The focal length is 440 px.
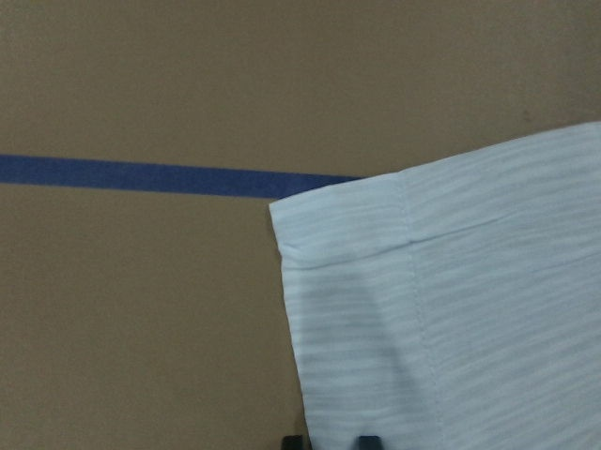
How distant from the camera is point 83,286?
152mm

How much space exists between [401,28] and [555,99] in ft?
0.216

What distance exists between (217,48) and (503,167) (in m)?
0.115

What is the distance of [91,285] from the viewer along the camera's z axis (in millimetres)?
153

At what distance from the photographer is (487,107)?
166 mm

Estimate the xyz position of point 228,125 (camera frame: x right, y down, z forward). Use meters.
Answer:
(-0.026, -0.037, 0.158)

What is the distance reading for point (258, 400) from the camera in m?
0.155

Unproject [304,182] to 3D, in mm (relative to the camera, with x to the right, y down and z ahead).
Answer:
(1, -17, 160)

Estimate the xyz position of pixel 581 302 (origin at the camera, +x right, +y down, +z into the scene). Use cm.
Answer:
(10.6, 2.8, 16.5)

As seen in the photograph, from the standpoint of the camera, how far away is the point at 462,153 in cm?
16.5

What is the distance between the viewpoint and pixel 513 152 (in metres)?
0.166

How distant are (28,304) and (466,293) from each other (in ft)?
0.511

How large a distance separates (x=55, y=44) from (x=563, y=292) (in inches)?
8.15

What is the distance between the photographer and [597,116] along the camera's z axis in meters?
0.170

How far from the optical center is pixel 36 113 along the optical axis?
15.3 cm

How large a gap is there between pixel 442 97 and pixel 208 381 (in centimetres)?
13.5

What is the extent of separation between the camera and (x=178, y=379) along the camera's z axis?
0.154m

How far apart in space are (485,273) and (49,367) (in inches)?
6.26
